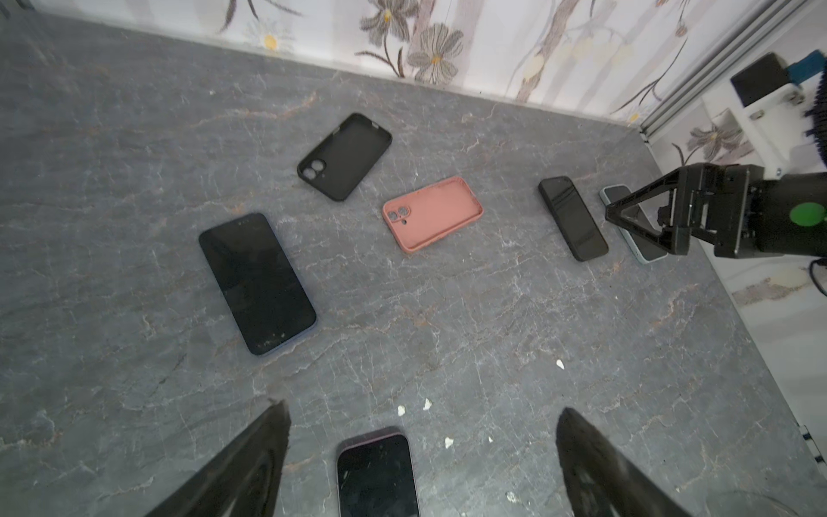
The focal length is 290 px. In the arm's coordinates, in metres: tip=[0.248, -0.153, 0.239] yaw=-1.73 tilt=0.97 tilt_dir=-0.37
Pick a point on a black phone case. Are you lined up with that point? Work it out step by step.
Black phone case: pixel (351, 149)
Going straight down, the gripper lands at: (351, 416)
Error right in the picture ≈ -0.034 m
Error up in the picture ≈ 0.328 m
Picture right, in the arm's axes = (cos(yaw), sin(yaw)) = (cos(-1.73), sin(-1.73)) = (-0.159, -0.987)
Picture up, in the arm's axes = (-sin(yaw), cos(yaw)) = (0.987, -0.159)
Move = error right × picture right + error up × picture up = -0.034 × (-0.159, -0.987) + 0.328 × (0.987, -0.159) = (0.329, -0.019) m
Goal = tip + move = (0.248, -0.153) + (0.329, -0.019) = (0.577, -0.172) m
Distance to move = √(0.329² + (-0.019)²) = 0.330 m
Lined up (within 0.02 m)? 0.330 ≥ 0.02, so no
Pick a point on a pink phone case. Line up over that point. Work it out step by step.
Pink phone case: pixel (437, 209)
Going straight down, the gripper lands at: (351, 416)
Error right in the picture ≈ 0.098 m
Error up in the picture ≈ 0.254 m
Picture right, in the arm's axes = (cos(yaw), sin(yaw)) = (cos(-1.73), sin(-1.73)) = (-0.159, -0.987)
Picture up, in the arm's axes = (-sin(yaw), cos(yaw)) = (0.987, -0.159)
Move = error right × picture right + error up × picture up = 0.098 × (-0.159, -0.987) + 0.254 × (0.987, -0.159) = (0.235, -0.137) m
Goal = tip + move = (0.248, -0.153) + (0.235, -0.137) = (0.483, -0.290) m
Distance to move = √(0.235² + (-0.137)²) = 0.272 m
Lined up already (within 0.02 m)? 0.272 ≥ 0.02, so no
